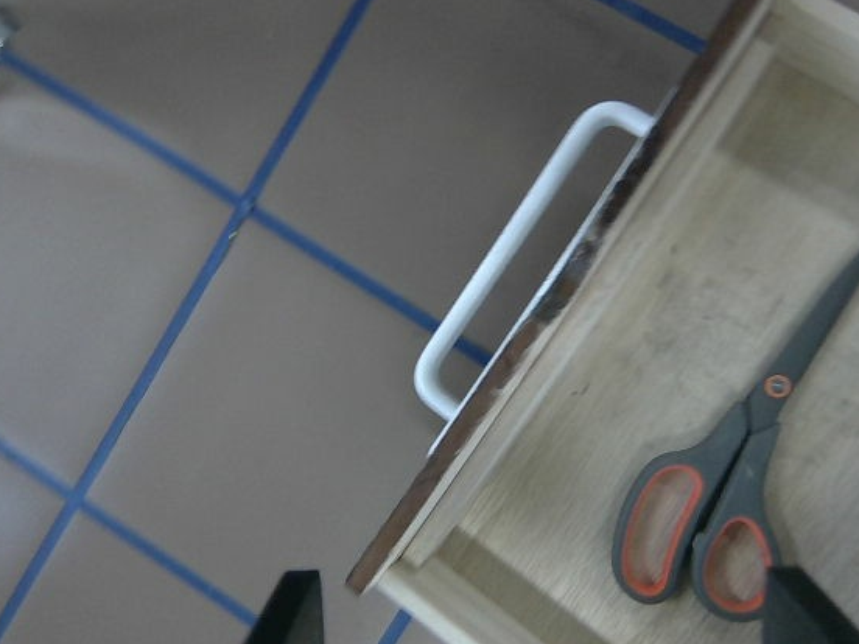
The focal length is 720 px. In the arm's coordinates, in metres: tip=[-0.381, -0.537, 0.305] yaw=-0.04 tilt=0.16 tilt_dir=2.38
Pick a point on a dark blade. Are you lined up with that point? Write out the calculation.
Dark blade: at (766, 400)
Where the gripper would land: (555, 439)
Offset right in the picture ≈ 0.098 m
Offset up in the picture ≈ 0.022 m
Picture right, in the arm's axes = (cos(yaw), sin(yaw)) = (cos(-0.04), sin(-0.04)) = (0.999, -0.040)
Picture up, in the arm's axes = (-sin(yaw), cos(yaw)) = (0.040, 0.999)
Move = offset right * picture right + offset up * picture up = 0.098 * (0.999, -0.040) + 0.022 * (0.040, 0.999) = (0.099, 0.018) m
Goal = tip + move = (-0.381, -0.537) + (0.099, 0.018) = (-0.282, -0.519) m
Length of the move = sqrt(0.099^2 + 0.018^2) = 0.101 m
Lined up (within 0.02 m)? 0.101 >= 0.02, so no
